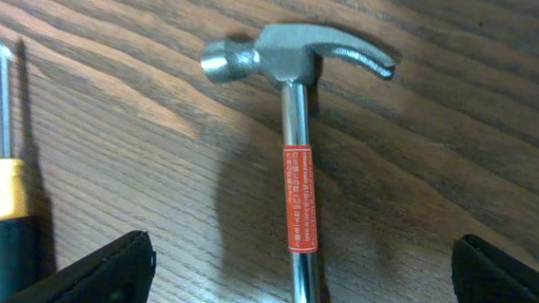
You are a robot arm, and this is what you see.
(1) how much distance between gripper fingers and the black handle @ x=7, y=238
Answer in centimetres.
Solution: 11.5 cm.
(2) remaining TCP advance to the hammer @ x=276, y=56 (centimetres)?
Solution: 4.7 cm.
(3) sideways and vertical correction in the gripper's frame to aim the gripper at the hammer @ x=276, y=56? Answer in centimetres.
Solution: Left: 0.9 cm, then up: 4.4 cm.
